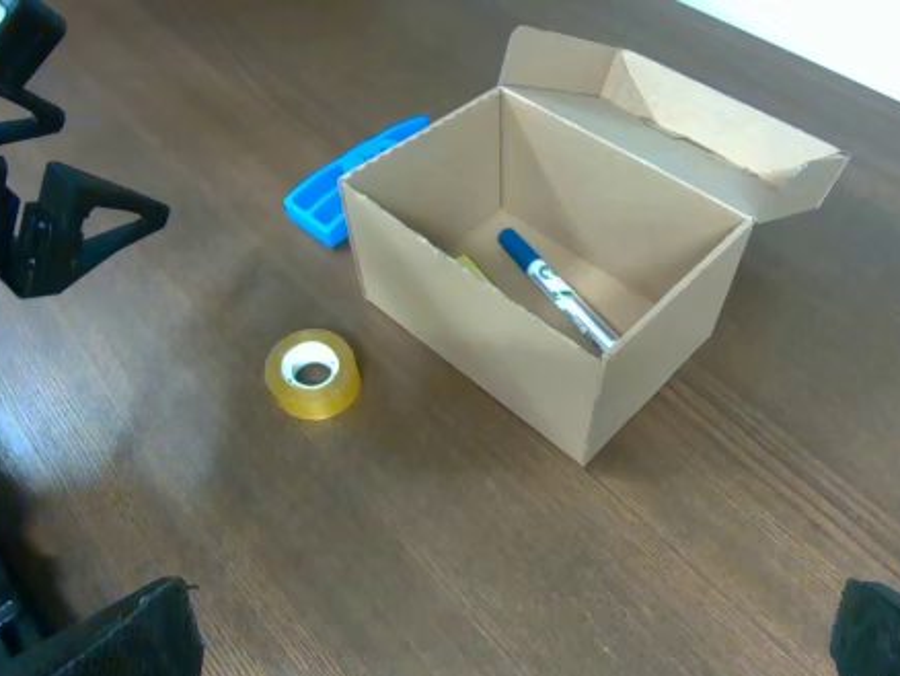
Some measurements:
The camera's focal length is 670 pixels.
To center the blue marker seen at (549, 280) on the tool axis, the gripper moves 0.6 in right and 2.4 in down.
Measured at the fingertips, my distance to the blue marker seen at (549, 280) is 14.4 in.
